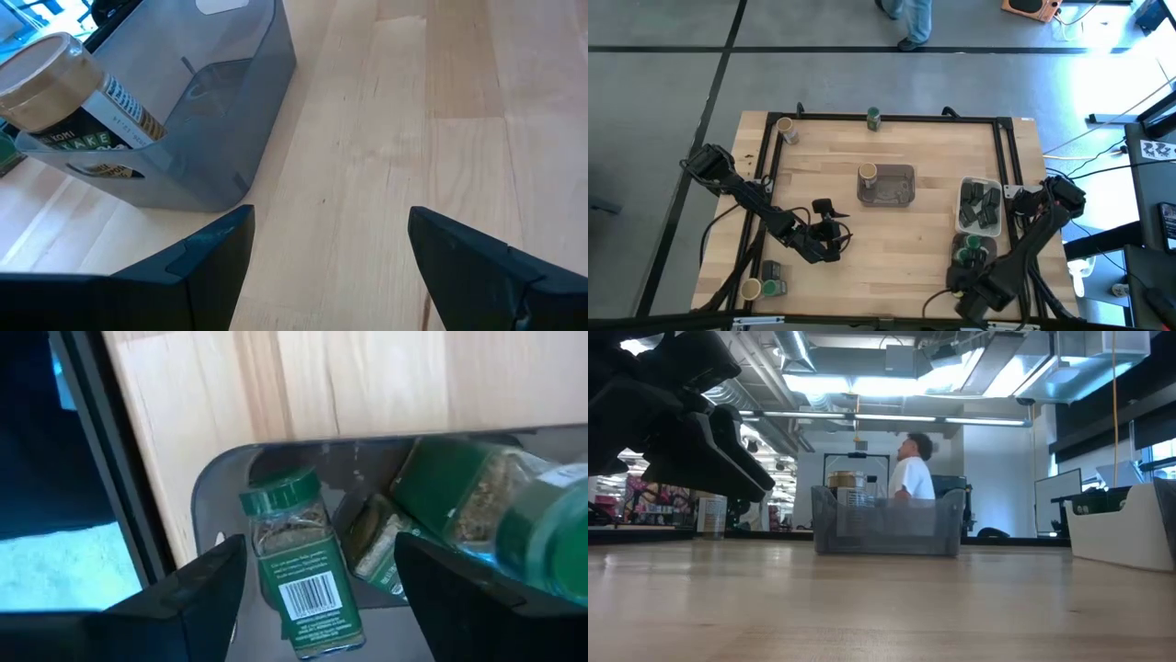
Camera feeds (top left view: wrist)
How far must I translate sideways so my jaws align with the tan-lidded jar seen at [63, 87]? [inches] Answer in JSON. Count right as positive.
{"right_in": -5}
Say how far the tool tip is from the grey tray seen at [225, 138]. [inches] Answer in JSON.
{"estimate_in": 4}
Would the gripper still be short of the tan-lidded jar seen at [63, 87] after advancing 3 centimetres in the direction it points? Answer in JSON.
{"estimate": true}
